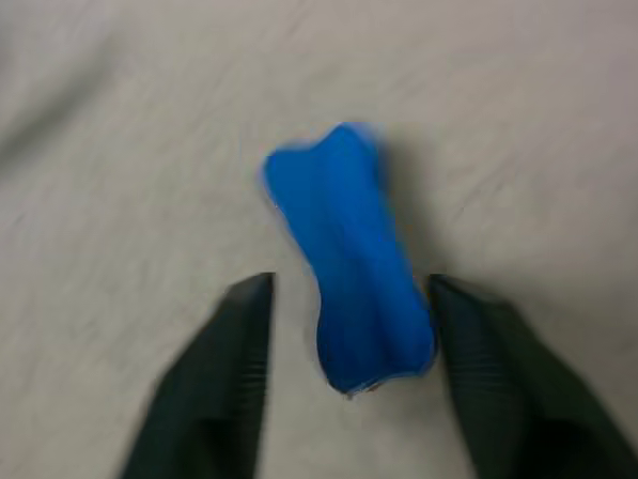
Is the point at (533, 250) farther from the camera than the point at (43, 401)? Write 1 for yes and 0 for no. 0
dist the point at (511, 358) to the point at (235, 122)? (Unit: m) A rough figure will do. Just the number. 0.13
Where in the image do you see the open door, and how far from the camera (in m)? No open door in view
